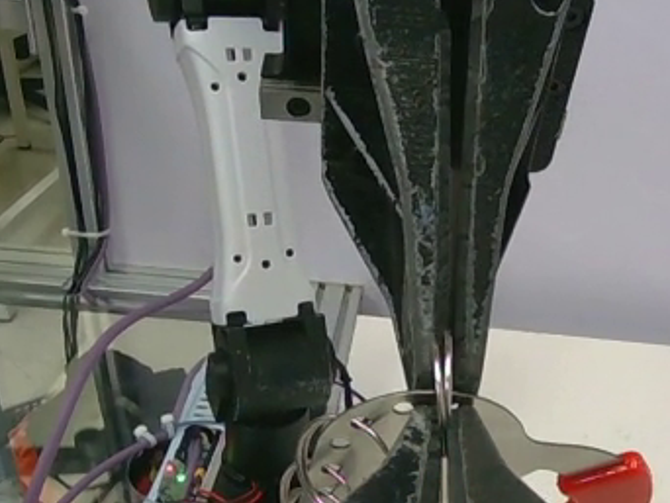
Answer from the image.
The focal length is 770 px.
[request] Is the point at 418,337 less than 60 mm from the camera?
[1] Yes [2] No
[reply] 2
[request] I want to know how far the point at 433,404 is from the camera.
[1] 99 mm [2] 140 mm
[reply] 2
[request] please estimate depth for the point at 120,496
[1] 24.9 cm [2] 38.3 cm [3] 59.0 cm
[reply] 3
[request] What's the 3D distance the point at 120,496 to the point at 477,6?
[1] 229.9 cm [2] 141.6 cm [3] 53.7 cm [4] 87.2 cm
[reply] 3
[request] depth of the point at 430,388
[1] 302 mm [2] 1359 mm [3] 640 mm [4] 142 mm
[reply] 4
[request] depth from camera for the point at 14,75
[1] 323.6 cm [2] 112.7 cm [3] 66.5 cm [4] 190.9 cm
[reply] 1
